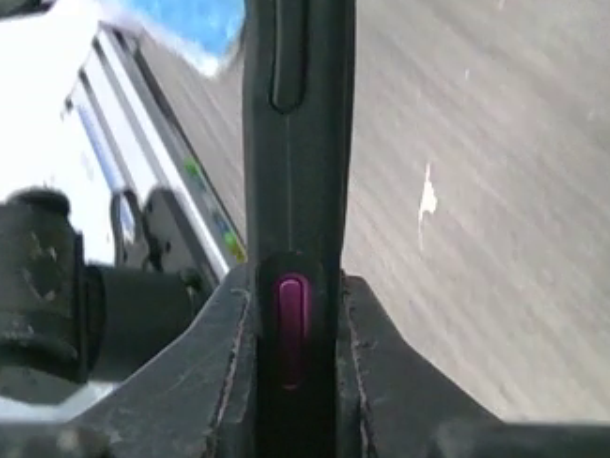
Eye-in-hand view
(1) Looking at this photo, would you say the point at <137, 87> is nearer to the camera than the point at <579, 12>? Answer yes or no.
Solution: no
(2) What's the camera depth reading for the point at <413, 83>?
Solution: 35.2 cm
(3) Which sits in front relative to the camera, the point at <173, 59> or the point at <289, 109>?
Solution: the point at <289, 109>
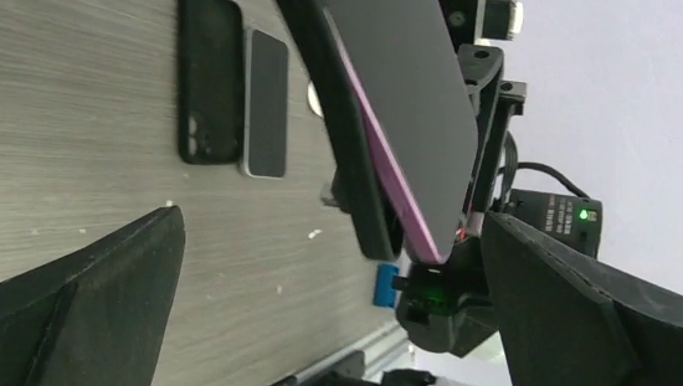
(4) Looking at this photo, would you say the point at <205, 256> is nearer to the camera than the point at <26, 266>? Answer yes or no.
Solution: no
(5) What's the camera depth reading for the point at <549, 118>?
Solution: 82.6 cm
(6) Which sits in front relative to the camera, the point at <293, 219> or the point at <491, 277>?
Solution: the point at <491, 277>
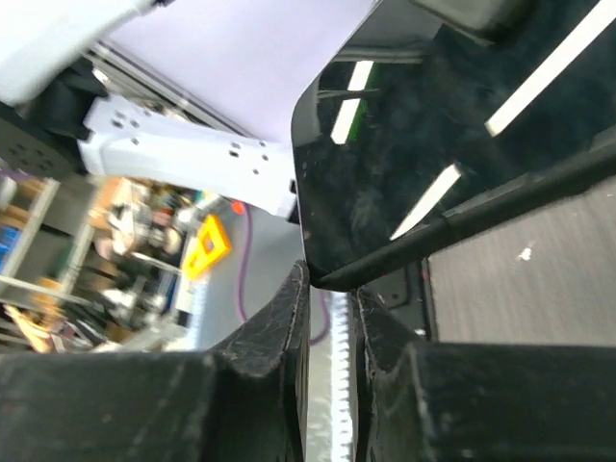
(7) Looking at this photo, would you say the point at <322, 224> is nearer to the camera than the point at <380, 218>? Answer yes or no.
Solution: no
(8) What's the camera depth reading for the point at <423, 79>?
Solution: 9.4 cm
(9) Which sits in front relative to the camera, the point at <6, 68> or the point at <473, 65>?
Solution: the point at <473, 65>
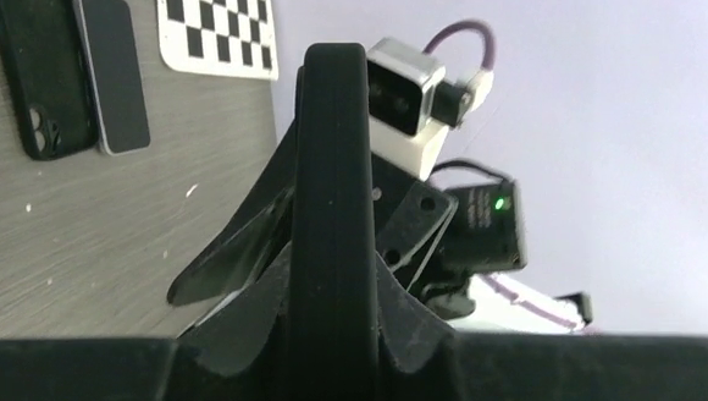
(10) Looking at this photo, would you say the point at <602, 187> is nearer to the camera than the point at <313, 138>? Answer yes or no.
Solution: no
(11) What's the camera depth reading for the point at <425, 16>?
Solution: 82.4 cm
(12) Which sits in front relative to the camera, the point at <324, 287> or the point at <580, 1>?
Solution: the point at <324, 287>
